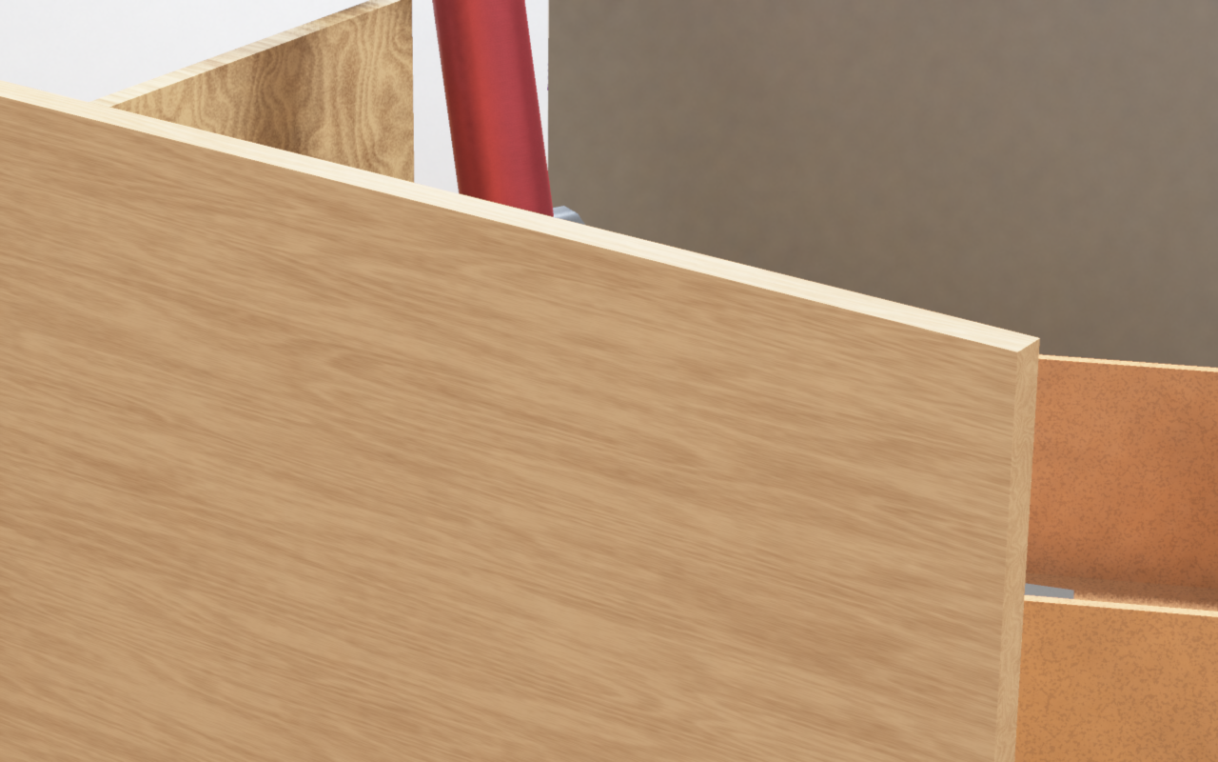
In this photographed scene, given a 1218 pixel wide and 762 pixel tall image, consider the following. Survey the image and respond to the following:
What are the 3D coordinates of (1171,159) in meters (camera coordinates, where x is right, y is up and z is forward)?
(0.434, 0.171, 2.736)

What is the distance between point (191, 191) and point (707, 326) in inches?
12.28

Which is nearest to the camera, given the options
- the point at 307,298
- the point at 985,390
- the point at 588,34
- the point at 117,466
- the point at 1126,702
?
the point at 985,390

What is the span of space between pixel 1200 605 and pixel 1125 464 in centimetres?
11.3

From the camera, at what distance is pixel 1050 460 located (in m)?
2.529

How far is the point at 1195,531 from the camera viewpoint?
2.529m

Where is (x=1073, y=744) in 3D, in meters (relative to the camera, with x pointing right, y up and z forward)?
(0.285, -0.222, 2.171)

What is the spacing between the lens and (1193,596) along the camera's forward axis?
2531 mm

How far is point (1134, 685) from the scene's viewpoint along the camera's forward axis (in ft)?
7.051

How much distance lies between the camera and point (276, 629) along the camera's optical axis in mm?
1852

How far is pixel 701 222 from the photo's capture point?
301.9 centimetres

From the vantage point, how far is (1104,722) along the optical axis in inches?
85.12

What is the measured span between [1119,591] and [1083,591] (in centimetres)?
2.6

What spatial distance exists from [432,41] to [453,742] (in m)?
3.077

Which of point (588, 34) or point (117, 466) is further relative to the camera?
point (588, 34)

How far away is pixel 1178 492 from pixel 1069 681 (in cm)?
39.9

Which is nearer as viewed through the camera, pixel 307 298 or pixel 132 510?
pixel 307 298

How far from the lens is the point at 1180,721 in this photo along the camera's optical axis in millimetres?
2153

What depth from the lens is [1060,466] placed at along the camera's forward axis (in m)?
2.529

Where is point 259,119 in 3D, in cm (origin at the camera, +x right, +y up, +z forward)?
(-26.9, 20.1, 272.5)

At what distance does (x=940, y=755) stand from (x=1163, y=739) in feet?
1.867

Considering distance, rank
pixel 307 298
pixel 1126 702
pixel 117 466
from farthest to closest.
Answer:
1. pixel 1126 702
2. pixel 117 466
3. pixel 307 298
